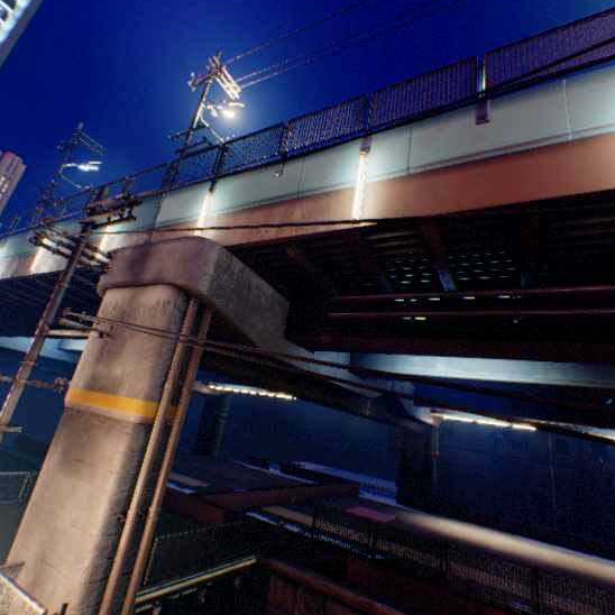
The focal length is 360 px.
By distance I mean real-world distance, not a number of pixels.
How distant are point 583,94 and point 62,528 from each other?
1340 cm

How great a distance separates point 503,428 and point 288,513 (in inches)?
1139

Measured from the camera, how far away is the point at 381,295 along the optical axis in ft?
33.9

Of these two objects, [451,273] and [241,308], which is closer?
[451,273]

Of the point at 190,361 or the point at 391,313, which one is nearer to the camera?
the point at 190,361

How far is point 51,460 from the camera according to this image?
29.5 ft

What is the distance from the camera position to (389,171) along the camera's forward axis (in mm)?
7781

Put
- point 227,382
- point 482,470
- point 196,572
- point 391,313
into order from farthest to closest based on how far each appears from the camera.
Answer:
point 482,470 > point 227,382 > point 196,572 > point 391,313

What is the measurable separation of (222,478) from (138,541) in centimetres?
2346

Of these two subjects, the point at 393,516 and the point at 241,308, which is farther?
the point at 393,516

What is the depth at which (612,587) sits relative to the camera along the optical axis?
18.9 meters

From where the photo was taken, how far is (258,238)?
30.1ft

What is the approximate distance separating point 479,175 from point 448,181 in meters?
0.56

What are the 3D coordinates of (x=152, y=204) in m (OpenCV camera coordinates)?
(-5.49, -3.66, 12.47)

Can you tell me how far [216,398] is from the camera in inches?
1847

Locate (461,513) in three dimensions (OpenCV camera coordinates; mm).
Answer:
(12723, 16881, 30662)

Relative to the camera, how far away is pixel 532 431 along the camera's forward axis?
38900mm

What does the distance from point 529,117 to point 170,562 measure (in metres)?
16.1

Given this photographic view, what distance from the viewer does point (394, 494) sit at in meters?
41.2

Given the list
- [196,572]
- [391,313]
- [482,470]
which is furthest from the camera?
[482,470]

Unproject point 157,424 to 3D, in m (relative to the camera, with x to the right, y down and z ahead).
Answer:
(-3.39, 2.63, 8.25)

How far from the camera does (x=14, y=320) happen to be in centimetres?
2298

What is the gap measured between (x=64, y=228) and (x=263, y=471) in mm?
30543
